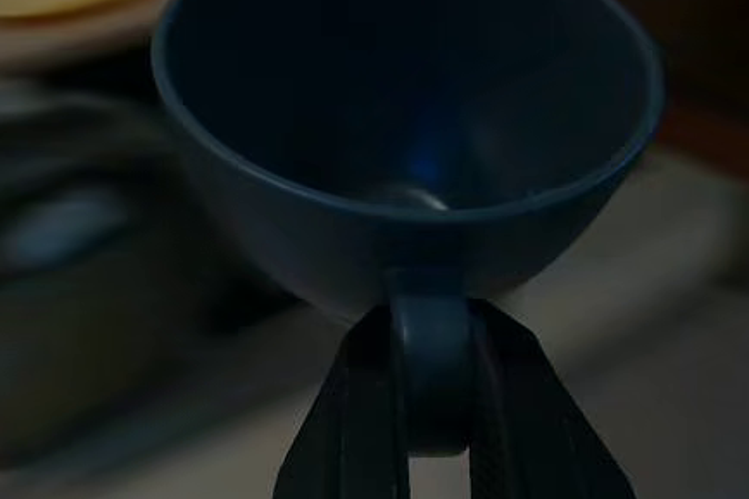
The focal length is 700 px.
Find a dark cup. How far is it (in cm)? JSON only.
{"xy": [404, 104], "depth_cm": 17.5}
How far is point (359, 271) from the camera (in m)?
0.109
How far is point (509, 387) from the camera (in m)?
0.085
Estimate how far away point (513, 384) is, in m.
0.086
